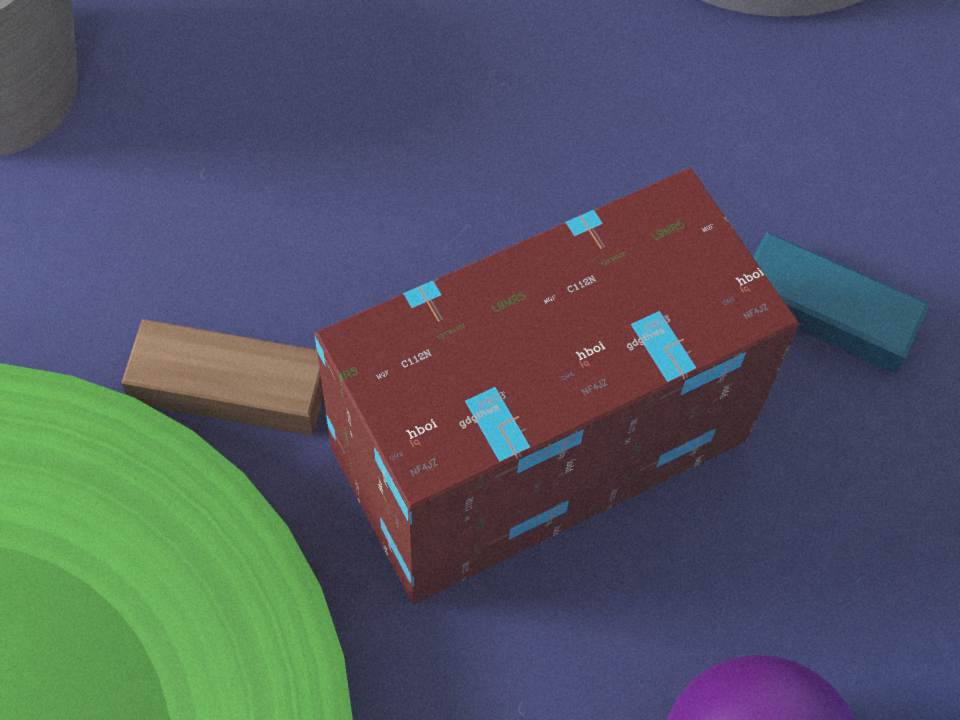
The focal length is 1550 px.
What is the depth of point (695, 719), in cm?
42.4
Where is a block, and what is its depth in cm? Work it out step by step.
Position in the image: (842, 303)
Edge pixels: (816, 337), (847, 268)
Apparent size = √((847 - 816)² + (337 - 268)²) = 76 px
Real size ≈ 2.5 cm
Depth = focal length · real size / apparent size = 1550 · 2.5 / 76 = 51.0 cm
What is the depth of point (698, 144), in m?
0.57
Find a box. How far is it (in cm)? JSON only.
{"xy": [551, 380], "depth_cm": 42.8}
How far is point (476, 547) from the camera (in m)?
0.47
